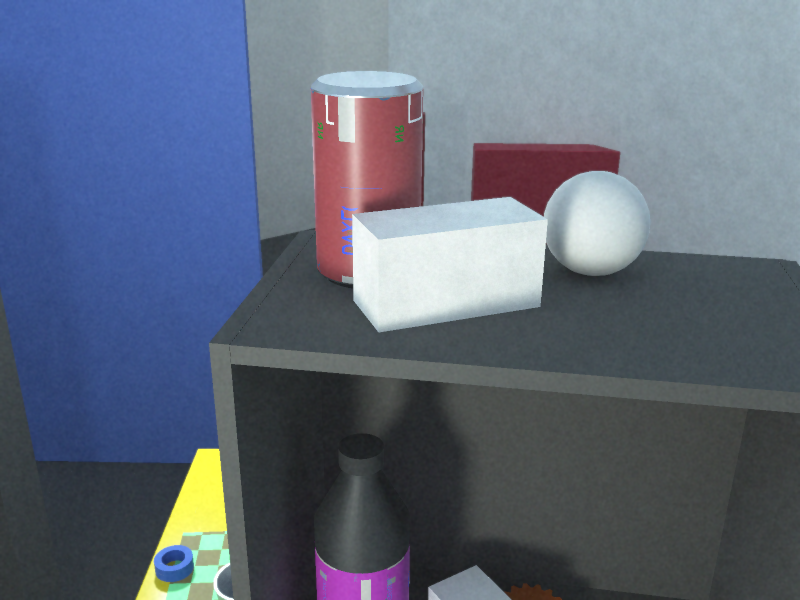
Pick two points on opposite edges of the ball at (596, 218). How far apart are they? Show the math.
Physical size ≈ 6.4 cm
Edge pixels: (593, 171), (601, 275)
Apparent size = √((601 - 593)² + (275 - 171)²) = 104 px
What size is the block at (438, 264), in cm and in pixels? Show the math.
Physical size ≈ 11.0 cm
Edge pixels: (353, 274), (544, 253)
Apparent size = √((544 - 353)² + (274 - 253)²) = 192 px
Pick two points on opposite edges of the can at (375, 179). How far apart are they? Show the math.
Physical size ≈ 6.4 cm
Edge pixels: (314, 179), (421, 179)
Apparent size = 421 - 314 = 107 px
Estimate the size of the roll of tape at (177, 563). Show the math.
Physical size ≈ 5.3 cm
Edge pixels: (154, 563), (193, 563)
Apparent size = 193 - 154 = 39 px
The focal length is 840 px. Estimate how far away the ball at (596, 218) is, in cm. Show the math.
Distance from the camera = focal length · physical size / apparent size = 840 · 6.4 / 104 = 51.7 cm
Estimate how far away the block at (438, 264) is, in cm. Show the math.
Distance from the camera = focal length · physical size / apparent size = 840 · 11.0 / 192 = 48.1 cm
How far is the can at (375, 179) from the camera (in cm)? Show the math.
Distance from the camera = focal length · physical size / apparent size = 840 · 6.4 / 107 = 50.2 cm
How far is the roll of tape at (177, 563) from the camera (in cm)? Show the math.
Distance from the camera = focal length · physical size / apparent size = 840 · 5.3 / 39 = 114.2 cm
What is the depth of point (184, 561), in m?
1.145
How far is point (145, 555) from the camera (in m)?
2.402
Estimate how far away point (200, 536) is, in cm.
122.0
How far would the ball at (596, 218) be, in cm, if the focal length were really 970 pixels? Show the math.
Distance from the camera = focal length · physical size / apparent size = 970 · 6.4 / 104 = 59.7 cm
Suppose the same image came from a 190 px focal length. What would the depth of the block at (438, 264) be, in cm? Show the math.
Distance from the camera = focal length · physical size / apparent size = 190 · 11.0 / 192 = 10.9 cm
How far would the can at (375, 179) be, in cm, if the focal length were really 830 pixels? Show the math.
Distance from the camera = focal length · physical size / apparent size = 830 · 6.4 / 107 = 49.6 cm
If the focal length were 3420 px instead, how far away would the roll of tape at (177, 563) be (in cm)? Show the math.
Distance from the camera = focal length · physical size / apparent size = 3420 · 5.3 / 39 = 464.8 cm
